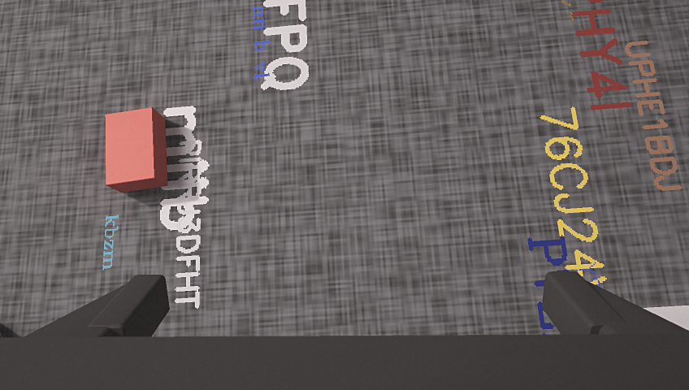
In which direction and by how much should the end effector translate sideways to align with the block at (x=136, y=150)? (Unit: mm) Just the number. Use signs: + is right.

-112

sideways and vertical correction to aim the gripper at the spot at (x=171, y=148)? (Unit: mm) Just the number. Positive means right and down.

[-100, -3]

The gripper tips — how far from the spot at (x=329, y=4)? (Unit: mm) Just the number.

210

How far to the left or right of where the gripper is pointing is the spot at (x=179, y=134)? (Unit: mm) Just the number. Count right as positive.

-95

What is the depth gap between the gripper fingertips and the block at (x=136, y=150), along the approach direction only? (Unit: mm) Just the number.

138

